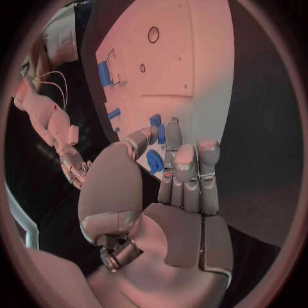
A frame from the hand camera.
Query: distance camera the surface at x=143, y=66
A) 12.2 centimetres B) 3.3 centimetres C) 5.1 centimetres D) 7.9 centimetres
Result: A
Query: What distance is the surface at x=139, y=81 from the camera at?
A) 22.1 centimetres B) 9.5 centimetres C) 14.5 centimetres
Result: C
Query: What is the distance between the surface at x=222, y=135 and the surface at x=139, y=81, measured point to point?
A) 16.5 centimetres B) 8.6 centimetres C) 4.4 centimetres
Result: A
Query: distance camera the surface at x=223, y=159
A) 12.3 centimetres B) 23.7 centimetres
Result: A
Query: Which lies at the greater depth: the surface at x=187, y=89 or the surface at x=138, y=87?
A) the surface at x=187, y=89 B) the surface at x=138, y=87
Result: B
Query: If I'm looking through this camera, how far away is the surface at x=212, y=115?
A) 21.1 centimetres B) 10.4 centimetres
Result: B
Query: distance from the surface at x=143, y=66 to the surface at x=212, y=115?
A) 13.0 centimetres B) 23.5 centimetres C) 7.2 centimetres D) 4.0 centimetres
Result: A
